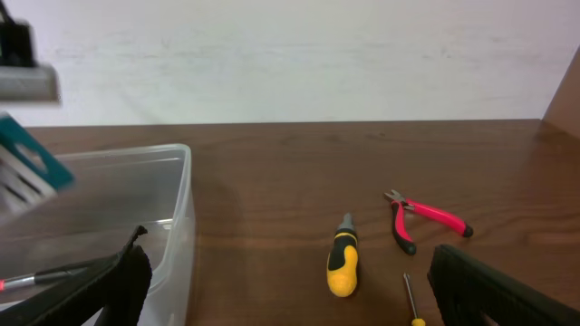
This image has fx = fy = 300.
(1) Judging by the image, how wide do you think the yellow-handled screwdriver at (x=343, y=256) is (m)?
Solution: The estimated width of the yellow-handled screwdriver at (x=343, y=256) is 0.026 m.
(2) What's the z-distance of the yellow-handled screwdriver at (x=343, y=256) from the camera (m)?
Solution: The yellow-handled screwdriver at (x=343, y=256) lies at roughly 0.273 m from the camera.
